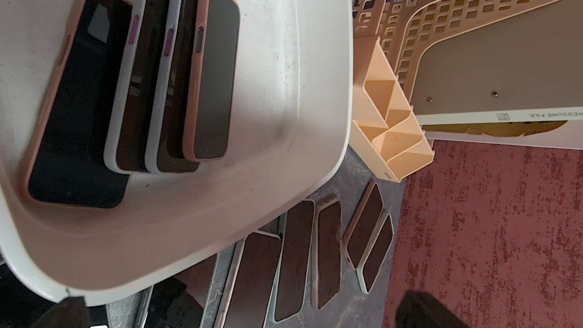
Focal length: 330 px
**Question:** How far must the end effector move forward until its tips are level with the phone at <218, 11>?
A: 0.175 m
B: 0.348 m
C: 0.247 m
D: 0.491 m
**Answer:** C: 0.247 m

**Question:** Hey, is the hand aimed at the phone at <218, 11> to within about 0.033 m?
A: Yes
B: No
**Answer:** B: No

